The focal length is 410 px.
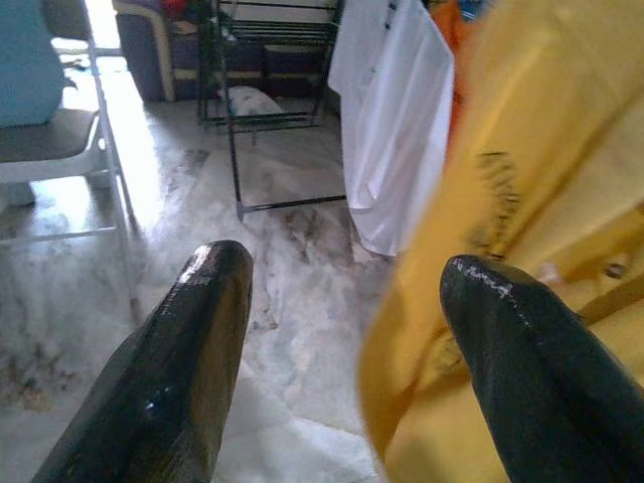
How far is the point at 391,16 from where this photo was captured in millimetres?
861

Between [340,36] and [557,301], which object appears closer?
[557,301]

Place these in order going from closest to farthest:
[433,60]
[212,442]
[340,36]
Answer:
[212,442], [433,60], [340,36]

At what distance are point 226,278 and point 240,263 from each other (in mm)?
12

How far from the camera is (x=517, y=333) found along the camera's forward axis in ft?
0.225

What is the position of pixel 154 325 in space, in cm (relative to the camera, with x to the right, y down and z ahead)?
(-2.7, 1.4, 6.5)

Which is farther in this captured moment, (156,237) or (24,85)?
(156,237)

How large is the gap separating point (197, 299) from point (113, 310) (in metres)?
1.064

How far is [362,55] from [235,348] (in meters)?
0.986

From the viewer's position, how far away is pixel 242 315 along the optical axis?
92 mm

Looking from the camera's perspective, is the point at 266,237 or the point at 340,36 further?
the point at 266,237

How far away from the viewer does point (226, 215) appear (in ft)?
4.446

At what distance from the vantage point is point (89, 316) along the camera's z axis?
975 millimetres

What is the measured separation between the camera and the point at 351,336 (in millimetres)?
1026

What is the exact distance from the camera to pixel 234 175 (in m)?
1.291

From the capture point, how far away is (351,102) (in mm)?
1002

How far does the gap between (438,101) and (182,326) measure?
849mm

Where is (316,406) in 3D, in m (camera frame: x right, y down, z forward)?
(-0.018, 0.356, 0.878)

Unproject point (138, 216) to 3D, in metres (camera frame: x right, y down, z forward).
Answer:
(-0.597, -0.078, 1.300)

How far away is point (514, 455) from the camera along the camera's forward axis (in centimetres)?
6.9

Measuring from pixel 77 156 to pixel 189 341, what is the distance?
3.038ft

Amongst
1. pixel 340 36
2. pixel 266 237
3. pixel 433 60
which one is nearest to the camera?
pixel 433 60

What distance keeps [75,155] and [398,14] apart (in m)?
0.724
